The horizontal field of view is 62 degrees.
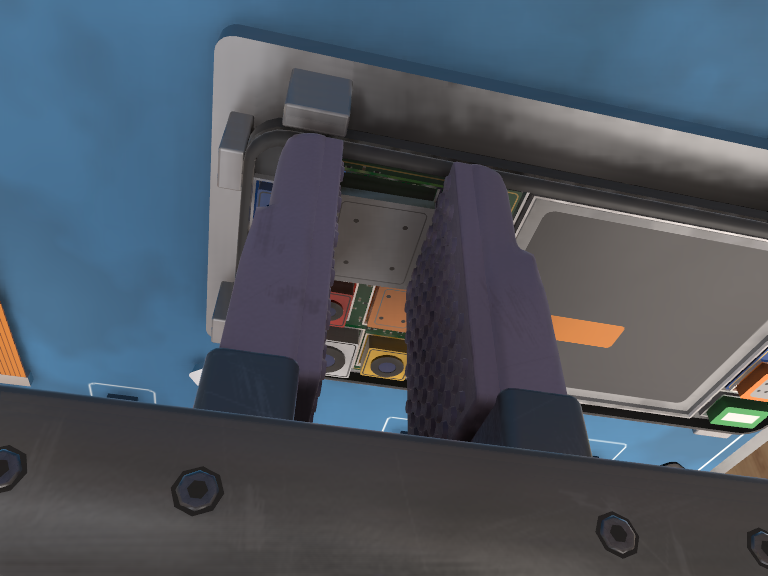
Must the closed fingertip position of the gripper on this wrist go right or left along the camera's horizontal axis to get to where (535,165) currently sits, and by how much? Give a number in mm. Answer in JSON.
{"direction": "right", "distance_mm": 35}

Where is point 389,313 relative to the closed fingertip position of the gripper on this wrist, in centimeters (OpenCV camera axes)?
(0.2, 1.9, 2.3)

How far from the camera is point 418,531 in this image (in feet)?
0.20

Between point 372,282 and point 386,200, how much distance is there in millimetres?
23

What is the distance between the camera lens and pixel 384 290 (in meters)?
0.15

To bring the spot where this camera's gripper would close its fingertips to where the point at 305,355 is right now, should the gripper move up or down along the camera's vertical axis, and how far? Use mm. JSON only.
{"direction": "down", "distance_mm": 22}

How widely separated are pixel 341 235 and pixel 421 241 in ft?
0.05

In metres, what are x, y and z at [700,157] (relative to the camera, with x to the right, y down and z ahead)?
(0.069, -0.028, 0.138)

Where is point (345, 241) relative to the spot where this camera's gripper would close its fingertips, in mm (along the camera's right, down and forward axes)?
(-7, 4, 0)

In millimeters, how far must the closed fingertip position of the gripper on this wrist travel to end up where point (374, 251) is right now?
6

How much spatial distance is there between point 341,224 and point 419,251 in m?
0.02

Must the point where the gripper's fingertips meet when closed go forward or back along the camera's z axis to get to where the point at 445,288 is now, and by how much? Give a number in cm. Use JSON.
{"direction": "back", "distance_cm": 2.2}

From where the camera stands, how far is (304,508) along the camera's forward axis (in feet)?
0.20

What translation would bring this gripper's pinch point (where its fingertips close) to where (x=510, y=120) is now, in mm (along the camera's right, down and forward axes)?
(27, -22, 2)

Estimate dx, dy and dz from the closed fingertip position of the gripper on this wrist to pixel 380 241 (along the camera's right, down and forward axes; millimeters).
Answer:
(0, 4, 0)

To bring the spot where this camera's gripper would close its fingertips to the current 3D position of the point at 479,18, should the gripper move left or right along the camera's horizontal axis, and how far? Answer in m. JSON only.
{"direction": "right", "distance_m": 0.019}

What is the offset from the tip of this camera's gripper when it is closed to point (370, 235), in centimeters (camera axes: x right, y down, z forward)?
(-0.2, 0.3, -0.1)

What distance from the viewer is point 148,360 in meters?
0.20

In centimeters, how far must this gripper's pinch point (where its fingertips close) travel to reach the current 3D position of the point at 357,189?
1.0

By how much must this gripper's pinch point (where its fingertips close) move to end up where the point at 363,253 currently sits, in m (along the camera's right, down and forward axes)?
(-0.003, 0.006, 0.002)
